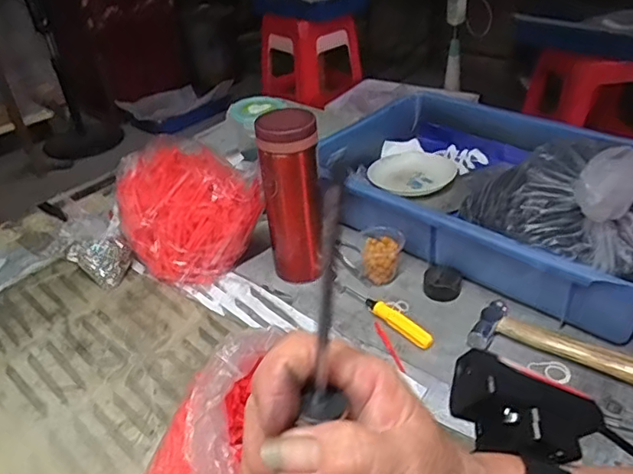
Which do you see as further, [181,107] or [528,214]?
[181,107]

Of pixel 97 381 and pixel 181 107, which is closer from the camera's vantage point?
pixel 97 381

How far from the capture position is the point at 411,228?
605 mm

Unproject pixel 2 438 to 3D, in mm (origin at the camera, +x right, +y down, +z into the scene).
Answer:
(-268, 172, 459)

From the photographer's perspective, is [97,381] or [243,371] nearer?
[243,371]

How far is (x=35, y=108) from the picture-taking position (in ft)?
8.365

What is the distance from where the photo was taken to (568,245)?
0.489 metres

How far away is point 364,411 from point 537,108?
1994mm

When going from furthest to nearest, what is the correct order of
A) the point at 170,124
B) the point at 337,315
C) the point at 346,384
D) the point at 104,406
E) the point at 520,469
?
the point at 170,124
the point at 337,315
the point at 104,406
the point at 520,469
the point at 346,384

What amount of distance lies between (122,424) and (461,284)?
1.175 ft

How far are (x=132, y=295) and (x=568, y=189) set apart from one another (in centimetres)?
46.5

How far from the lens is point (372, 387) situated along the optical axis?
21.3 cm

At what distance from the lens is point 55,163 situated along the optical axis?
2.211 meters

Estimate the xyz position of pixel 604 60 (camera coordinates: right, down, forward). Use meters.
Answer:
(0.874, -0.536, 1.661)

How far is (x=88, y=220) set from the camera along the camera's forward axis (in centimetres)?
63.1

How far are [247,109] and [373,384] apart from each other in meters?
0.621

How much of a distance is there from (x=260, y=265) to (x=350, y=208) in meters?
0.133

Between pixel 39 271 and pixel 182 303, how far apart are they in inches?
7.68

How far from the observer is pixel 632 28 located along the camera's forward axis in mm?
1669

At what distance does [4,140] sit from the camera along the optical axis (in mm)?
2174

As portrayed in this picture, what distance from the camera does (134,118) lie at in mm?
2616

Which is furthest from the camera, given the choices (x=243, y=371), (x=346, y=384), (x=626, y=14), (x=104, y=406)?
(x=626, y=14)

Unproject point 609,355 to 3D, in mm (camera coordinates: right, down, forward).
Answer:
(255, 104, 477)
